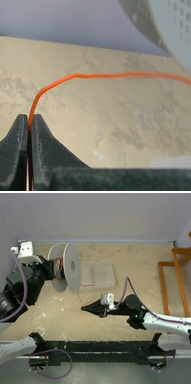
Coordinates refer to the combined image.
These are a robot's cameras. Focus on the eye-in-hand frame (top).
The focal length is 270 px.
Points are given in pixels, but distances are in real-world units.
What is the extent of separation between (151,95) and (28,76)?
27.1cm

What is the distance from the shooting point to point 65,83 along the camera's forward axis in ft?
1.861

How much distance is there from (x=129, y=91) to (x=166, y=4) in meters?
0.478

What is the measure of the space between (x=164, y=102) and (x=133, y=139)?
15.1cm

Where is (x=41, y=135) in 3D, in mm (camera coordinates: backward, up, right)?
(-106, -16, -21)

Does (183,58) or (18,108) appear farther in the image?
(18,108)

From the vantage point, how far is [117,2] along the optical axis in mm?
698

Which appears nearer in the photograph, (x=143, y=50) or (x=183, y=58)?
(x=183, y=58)

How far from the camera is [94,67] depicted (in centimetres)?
64.5

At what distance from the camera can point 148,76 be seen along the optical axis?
0.684m

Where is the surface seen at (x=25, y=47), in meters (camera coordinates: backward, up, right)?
(-0.619, 0.112, -0.163)

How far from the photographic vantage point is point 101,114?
1.759 feet

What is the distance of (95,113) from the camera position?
53.3 centimetres

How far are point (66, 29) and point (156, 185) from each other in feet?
2.324

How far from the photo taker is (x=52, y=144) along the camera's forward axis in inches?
3.86

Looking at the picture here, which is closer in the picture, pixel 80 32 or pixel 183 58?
pixel 183 58

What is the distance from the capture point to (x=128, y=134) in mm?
520
